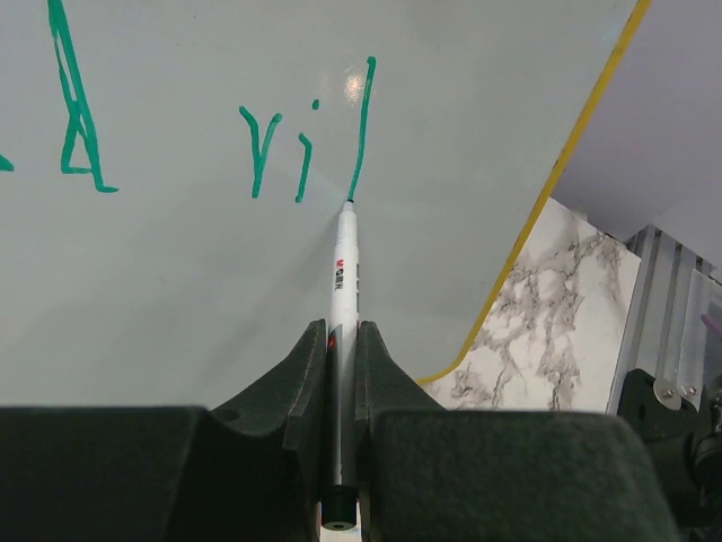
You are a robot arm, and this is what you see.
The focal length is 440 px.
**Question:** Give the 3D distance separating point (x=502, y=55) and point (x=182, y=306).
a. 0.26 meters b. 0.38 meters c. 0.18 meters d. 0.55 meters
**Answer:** c

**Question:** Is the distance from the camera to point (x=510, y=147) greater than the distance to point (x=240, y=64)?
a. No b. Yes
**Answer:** b

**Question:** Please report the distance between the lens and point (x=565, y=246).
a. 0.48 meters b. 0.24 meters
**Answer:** a

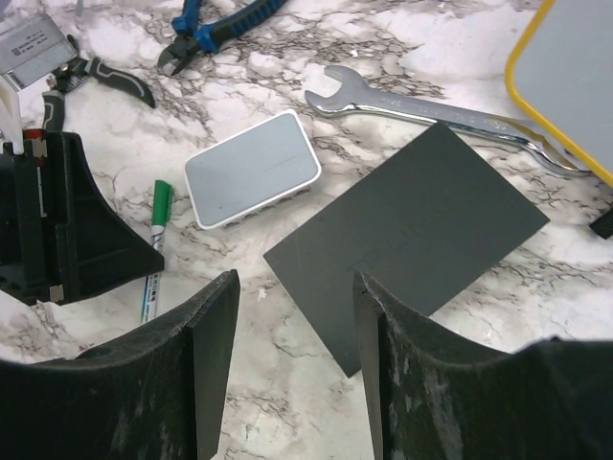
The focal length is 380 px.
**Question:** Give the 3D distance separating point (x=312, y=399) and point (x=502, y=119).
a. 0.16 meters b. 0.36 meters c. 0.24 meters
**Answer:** c

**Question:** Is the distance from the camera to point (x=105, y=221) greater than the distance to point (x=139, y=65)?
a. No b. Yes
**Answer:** a

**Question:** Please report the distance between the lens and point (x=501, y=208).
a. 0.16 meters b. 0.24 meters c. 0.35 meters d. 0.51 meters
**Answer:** b

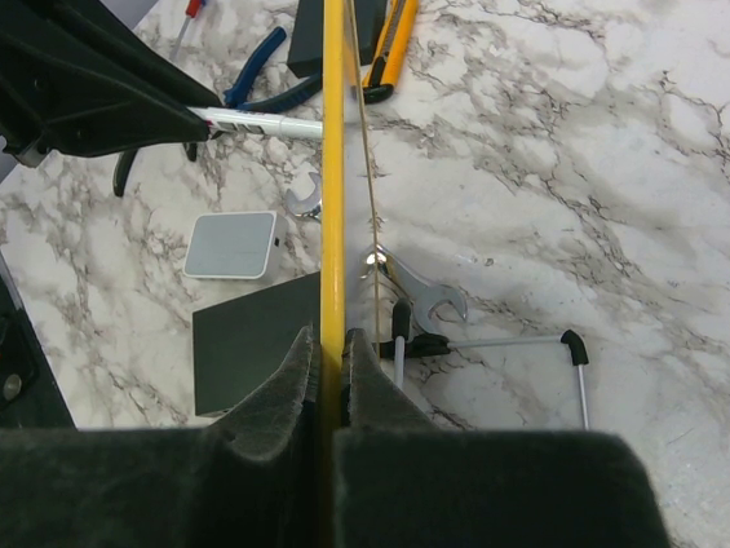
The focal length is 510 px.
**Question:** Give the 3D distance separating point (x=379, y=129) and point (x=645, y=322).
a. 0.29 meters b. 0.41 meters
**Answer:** a

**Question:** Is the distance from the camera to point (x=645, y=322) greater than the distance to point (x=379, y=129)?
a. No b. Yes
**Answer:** a

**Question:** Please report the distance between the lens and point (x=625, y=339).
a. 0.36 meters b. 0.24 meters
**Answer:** a

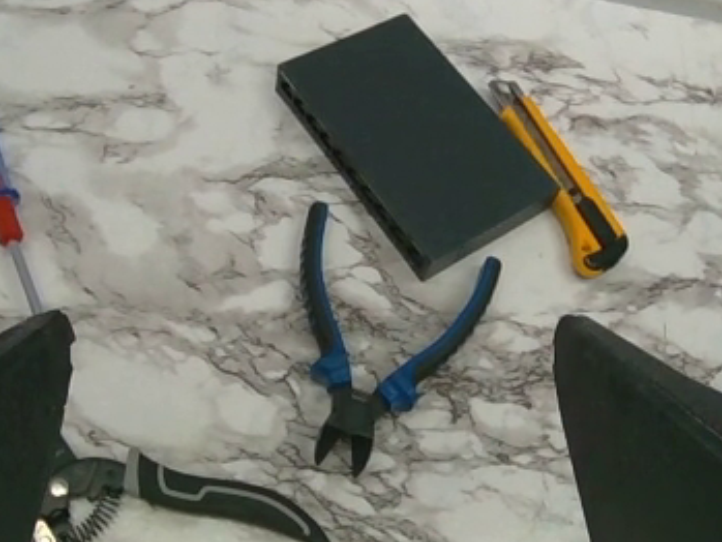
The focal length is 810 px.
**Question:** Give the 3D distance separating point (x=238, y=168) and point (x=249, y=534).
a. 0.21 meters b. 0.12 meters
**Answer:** a

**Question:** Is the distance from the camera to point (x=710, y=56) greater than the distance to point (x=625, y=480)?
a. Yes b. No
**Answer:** a

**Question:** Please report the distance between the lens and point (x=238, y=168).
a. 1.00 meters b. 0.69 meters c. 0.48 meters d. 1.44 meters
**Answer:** c

